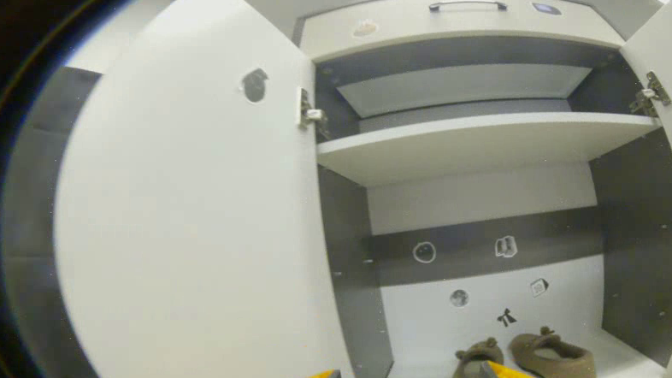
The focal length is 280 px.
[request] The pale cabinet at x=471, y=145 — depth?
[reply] 36.5 cm
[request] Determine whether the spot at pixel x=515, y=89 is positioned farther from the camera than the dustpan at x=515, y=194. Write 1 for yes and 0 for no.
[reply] not in the image
